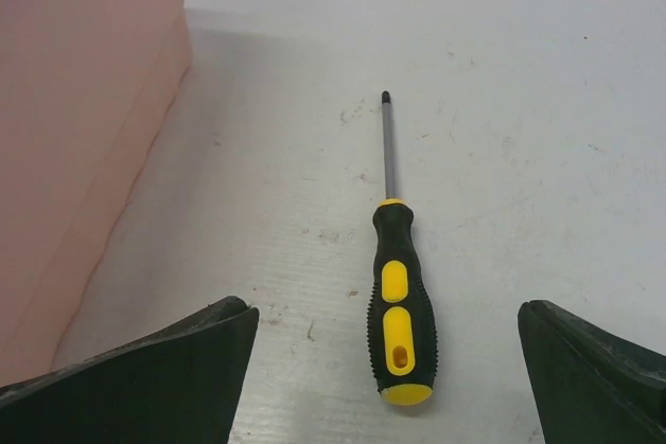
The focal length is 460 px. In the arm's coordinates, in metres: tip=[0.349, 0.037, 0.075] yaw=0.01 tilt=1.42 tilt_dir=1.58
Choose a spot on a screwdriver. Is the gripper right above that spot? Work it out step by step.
Screwdriver: at (400, 309)
Going straight down, the gripper lands at: (384, 355)
Gap right in the image ≈ 0.006 m
Gap up in the image ≈ 0.020 m
Image right, in the arm's axes = (cos(yaw), sin(yaw)) = (cos(0.01), sin(0.01)) = (1.000, 0.010)
Image up, in the arm's axes = (-sin(yaw), cos(yaw)) = (-0.010, 1.000)
Move = gap right * image right + gap up * image up = 0.006 * (1.000, 0.010) + 0.020 * (-0.010, 1.000) = (0.006, 0.020) m
Goal = tip + move = (0.349, 0.037) + (0.006, 0.020) = (0.355, 0.057) m
Length of the move = sqrt(0.006^2 + 0.020^2) = 0.021 m
Lined up (within 0.02 m)? 0.021 >= 0.02, so no
